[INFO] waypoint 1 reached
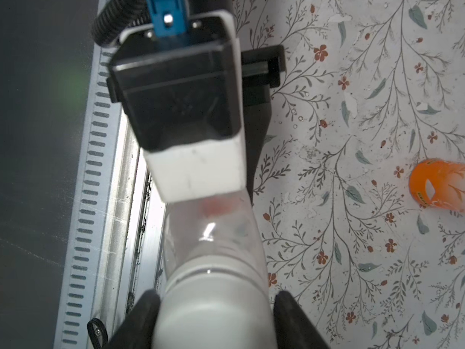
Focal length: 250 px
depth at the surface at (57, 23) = 27.5 cm
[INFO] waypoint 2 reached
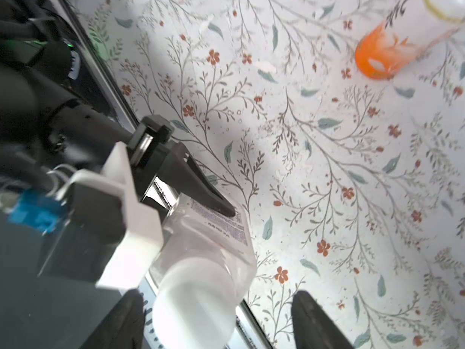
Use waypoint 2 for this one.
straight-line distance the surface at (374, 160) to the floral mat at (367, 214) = 6.6 cm
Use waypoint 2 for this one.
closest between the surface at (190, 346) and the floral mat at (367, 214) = the surface at (190, 346)
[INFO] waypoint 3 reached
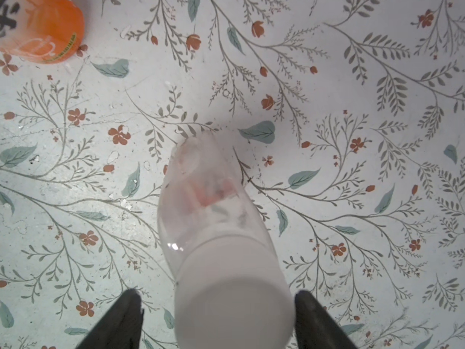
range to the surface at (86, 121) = 20.0 cm
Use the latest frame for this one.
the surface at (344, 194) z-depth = 26.2 cm
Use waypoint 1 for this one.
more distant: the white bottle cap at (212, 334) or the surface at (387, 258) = the surface at (387, 258)
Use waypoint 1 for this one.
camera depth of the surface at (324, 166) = 33.6 cm
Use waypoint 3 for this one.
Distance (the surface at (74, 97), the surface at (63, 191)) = 7.7 cm
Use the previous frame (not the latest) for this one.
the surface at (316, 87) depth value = 34.1 cm
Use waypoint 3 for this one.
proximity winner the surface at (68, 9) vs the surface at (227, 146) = the surface at (68, 9)
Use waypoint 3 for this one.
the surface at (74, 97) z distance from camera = 19.3 cm
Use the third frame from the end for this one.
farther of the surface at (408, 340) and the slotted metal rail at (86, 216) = the surface at (408, 340)
